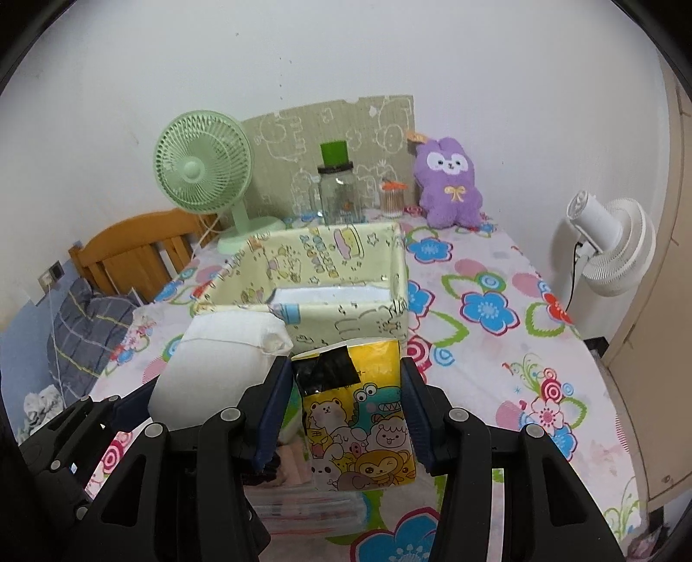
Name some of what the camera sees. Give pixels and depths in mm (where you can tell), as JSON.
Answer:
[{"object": "white fan", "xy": [605, 247]}, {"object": "yellow cartoon tissue pack", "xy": [358, 419], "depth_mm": 109}, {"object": "box", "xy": [389, 260]}]

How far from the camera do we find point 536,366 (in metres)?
0.23

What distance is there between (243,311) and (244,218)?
0.47 m

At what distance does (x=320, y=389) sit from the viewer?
0.12 metres

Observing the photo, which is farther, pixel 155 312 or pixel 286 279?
pixel 155 312

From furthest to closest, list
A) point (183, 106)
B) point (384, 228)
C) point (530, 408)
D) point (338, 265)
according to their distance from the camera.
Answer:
point (183, 106) > point (338, 265) > point (384, 228) > point (530, 408)

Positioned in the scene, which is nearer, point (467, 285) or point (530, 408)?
point (530, 408)

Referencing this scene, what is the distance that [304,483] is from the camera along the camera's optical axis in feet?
0.57

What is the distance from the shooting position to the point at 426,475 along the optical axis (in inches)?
6.69

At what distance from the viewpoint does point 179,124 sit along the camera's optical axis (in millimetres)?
340

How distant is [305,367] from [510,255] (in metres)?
0.43

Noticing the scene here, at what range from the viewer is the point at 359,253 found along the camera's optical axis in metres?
0.33

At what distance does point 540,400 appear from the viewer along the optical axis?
0.635 feet

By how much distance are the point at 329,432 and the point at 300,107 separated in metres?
0.65

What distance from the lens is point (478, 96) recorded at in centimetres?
43.5

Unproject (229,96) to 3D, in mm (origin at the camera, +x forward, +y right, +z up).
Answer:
(479, -287, 500)

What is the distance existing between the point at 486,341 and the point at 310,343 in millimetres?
194

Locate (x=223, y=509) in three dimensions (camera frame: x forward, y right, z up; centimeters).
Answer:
(4.0, -2.6, -4.7)
